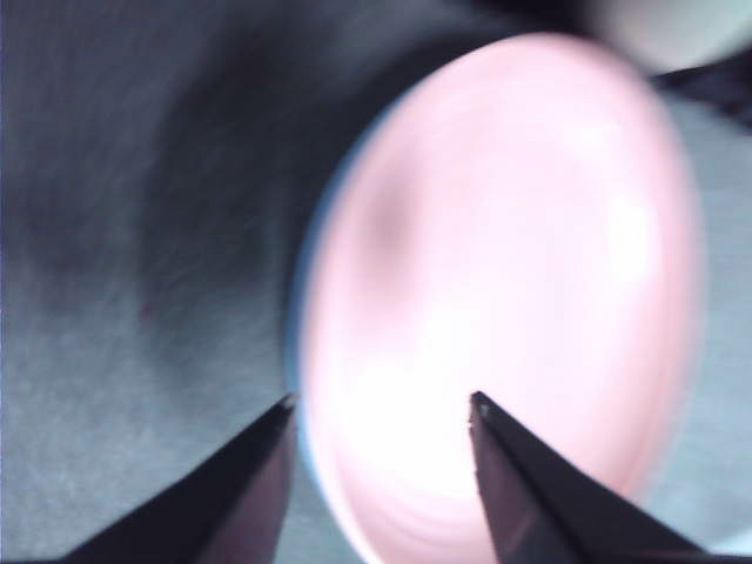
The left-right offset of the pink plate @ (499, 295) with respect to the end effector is 1.8 inches to the right.
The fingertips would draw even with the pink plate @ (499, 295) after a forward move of 4.0 inches.
